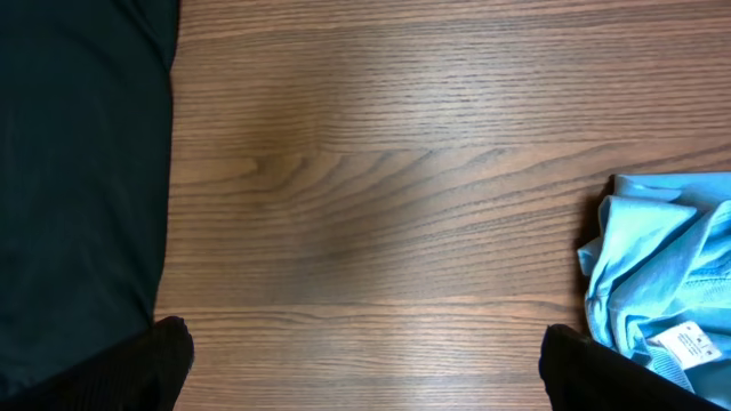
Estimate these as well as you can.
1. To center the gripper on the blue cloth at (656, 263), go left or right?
Right
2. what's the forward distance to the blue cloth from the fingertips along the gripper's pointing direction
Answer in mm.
145 mm
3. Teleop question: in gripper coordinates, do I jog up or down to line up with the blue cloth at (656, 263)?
Down
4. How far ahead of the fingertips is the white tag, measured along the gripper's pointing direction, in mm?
137 mm
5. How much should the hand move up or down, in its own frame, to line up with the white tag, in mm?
Down 141 mm
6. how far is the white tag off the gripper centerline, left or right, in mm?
Right 242 mm
